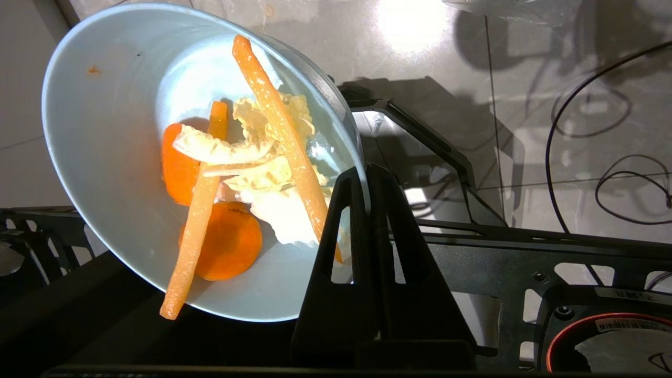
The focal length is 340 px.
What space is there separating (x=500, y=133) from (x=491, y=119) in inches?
1.43

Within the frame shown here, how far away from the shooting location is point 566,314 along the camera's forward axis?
23.2 centimetres

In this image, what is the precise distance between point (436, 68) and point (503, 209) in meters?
0.359

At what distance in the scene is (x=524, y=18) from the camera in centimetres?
60.7

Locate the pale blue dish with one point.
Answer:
(115,157)

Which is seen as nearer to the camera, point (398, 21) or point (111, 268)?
point (111, 268)

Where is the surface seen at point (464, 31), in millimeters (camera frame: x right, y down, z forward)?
(247, -311, 650)

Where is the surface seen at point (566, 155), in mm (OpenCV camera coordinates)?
(469, -74, 685)

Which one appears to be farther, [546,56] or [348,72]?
[348,72]

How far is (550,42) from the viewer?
610mm

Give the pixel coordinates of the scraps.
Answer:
[247, 157]

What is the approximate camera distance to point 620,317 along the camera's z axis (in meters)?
0.217

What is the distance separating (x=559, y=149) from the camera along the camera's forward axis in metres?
0.685

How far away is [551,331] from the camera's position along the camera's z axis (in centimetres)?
23.5

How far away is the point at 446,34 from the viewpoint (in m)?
0.664

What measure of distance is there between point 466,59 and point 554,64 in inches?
6.13

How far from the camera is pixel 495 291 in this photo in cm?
25.9

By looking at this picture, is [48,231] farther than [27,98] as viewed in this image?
No

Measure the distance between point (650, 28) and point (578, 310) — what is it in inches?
23.49
